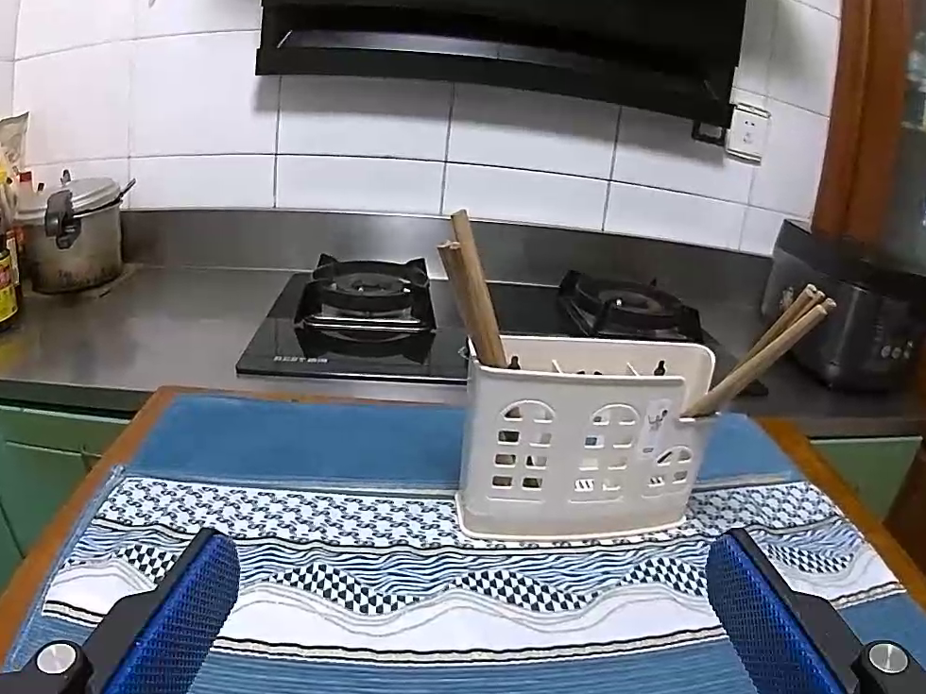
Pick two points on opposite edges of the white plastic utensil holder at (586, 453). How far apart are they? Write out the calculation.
Physical size ≈ 15.6 cm
Edge pixels: (580, 537), (590, 339)
Size in the image = √((590 − 580)² + (537 − 339)²) = 198 px
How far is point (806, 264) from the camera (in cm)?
85.2
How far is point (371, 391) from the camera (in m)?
0.681
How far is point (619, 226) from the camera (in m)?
1.150
